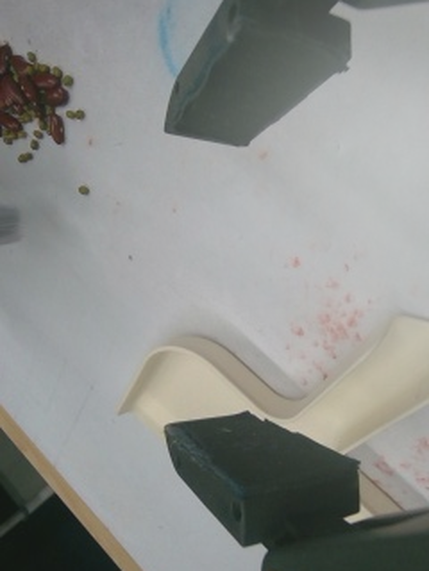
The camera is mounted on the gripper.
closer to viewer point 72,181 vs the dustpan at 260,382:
The dustpan at 260,382.
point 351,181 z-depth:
143 mm.
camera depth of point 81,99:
200 mm.
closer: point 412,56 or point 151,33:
Point 412,56.
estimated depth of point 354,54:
130 mm.
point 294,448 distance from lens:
86 mm.
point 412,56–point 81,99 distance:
152 mm.
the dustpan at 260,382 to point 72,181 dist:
154 mm.
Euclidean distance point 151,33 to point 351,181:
106 mm.
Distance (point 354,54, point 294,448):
125 mm.
